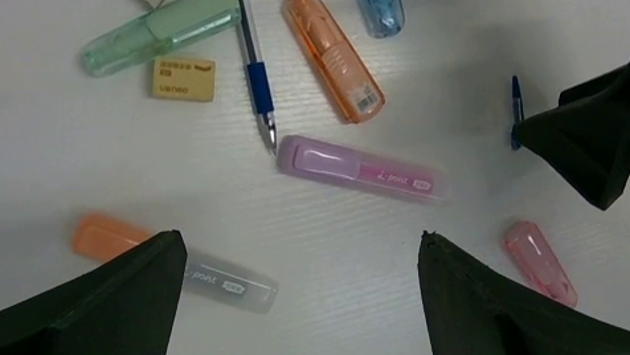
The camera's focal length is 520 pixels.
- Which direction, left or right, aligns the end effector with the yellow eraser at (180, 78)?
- Left, no doubt.
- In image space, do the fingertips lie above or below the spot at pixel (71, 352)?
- In the photo, the fingertips are above the spot at pixel (71, 352).
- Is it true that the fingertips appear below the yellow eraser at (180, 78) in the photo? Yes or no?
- Yes.
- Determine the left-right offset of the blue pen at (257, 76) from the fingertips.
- It comes to 2.8 cm to the left.
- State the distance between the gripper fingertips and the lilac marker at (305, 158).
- The fingertips are 15.9 cm from the lilac marker at (305, 158).
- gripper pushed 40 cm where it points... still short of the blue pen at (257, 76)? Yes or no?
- No
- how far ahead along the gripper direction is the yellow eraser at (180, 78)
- Around 14.0 cm forward.
